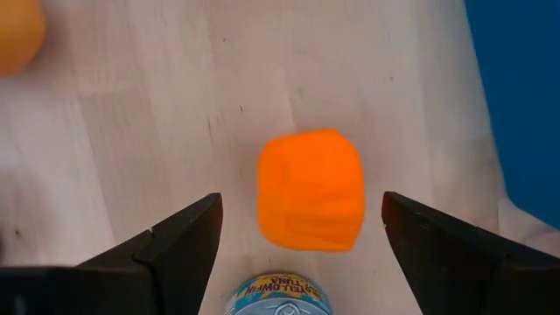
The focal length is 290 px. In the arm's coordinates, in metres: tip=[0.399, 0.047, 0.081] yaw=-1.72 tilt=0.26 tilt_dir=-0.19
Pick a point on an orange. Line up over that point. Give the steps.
Orange: pixel (311, 199)
Where the gripper would land: (298, 184)
Gap right in the picture ≈ 0.007 m
Gap up in the picture ≈ -0.007 m
Picture right, in the arm's axes = (cos(yaw), sin(yaw)) = (cos(-1.72), sin(-1.72)) = (-0.149, -0.989)
Picture up, in the arm's axes = (-sin(yaw), cos(yaw)) = (0.989, -0.149)
Move = gap right × picture right + gap up × picture up = 0.007 × (-0.149, -0.989) + (-0.007) × (0.989, -0.149) = (-0.008, -0.006) m
Target = tip + move = (0.399, 0.047) + (-0.008, -0.006) = (0.391, 0.041) m
Distance to move = √((-0.008)² + (-0.006)²) = 0.010 m
Lined up before the move (within 0.02 m)? 0.010 < 0.02, so yes
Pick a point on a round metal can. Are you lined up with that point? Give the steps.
Round metal can: pixel (278, 293)
Where the gripper would land: (298, 184)
Gap right in the picture ≈ -0.008 m
Gap up in the picture ≈ -0.079 m
Picture right, in the arm's axes = (cos(yaw), sin(yaw)) = (cos(-1.72), sin(-1.72)) = (-0.149, -0.989)
Picture up, in the arm's axes = (-sin(yaw), cos(yaw)) = (0.989, -0.149)
Move = gap right × picture right + gap up × picture up = -0.008 × (-0.149, -0.989) + (-0.079) × (0.989, -0.149) = (-0.077, 0.020) m
Target = tip + move = (0.399, 0.047) + (-0.077, 0.020) = (0.322, 0.067) m
Distance to move = √((-0.077)² + 0.020²) = 0.080 m
Lined up (within 0.02 m)? 0.080 ≥ 0.02, so no
